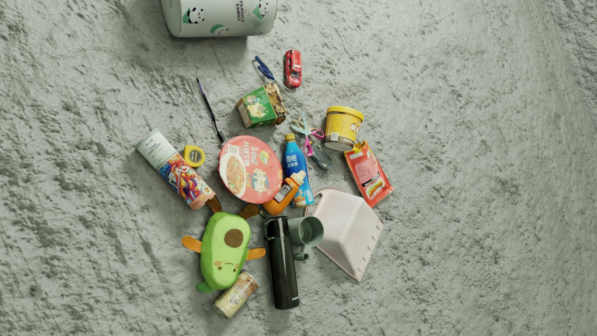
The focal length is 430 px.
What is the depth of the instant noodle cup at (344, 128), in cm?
133.8
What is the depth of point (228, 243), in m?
1.044
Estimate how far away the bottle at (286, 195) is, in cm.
119.2
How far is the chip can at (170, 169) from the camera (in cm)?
105.2
